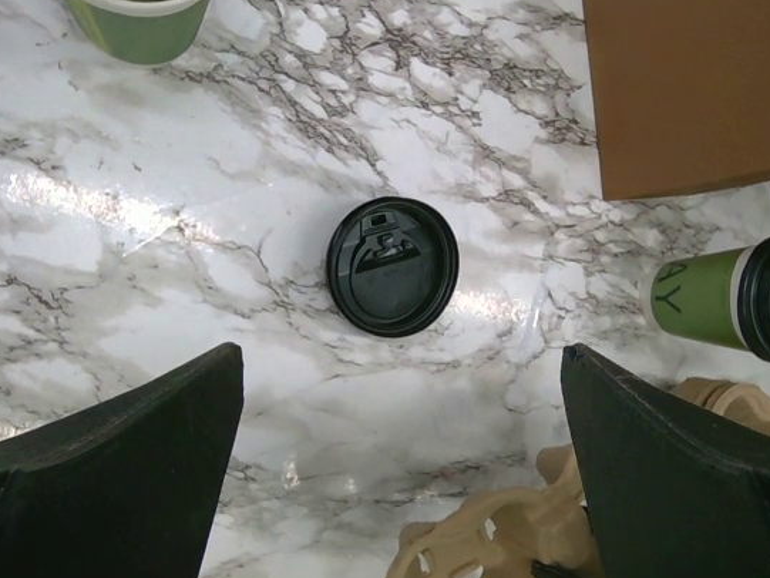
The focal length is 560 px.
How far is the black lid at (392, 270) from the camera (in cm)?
36.5
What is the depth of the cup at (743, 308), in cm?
39.9
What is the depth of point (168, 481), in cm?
10.5
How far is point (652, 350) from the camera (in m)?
0.49
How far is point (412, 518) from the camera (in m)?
0.40
